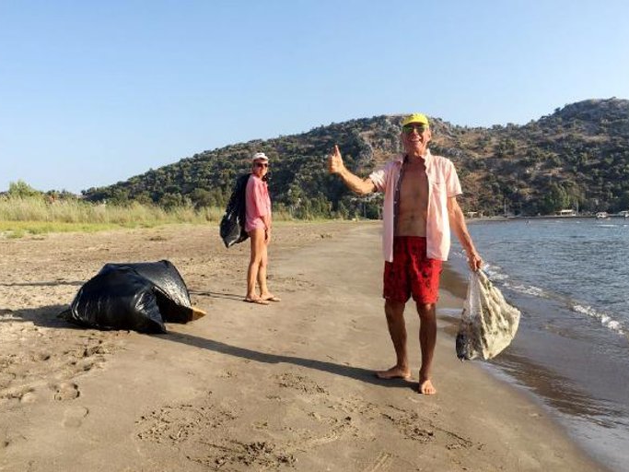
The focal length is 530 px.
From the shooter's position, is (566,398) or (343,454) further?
(566,398)

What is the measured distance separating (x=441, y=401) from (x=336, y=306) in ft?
10.5

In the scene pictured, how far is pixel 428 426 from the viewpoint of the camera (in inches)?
126

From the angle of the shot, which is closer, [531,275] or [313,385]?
[313,385]

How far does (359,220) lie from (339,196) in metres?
14.0

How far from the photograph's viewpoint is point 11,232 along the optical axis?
50.3ft

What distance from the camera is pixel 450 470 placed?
8.76ft

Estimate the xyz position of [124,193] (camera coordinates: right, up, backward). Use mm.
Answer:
(-21566, 4870, -60446)

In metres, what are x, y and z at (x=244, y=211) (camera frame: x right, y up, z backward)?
(-0.91, 0.32, -6.96)

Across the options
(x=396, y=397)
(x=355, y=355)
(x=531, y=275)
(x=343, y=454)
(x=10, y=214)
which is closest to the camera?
(x=343, y=454)

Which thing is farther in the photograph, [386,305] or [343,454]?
[386,305]

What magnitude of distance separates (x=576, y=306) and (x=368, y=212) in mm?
58095

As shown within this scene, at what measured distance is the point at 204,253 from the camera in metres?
12.7

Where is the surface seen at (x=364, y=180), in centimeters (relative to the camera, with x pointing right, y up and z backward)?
(37, 41, -397)

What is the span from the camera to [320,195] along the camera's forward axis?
63912 millimetres

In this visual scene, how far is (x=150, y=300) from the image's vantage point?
4818 millimetres

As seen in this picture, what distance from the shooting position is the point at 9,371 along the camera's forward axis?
357 cm

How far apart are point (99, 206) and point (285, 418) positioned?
22.3 m

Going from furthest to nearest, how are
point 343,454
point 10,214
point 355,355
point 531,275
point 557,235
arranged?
point 557,235 → point 10,214 → point 531,275 → point 355,355 → point 343,454

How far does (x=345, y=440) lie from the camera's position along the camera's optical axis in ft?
9.54

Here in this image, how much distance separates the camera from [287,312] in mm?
6240

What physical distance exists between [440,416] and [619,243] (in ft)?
72.5

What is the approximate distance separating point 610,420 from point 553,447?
82cm
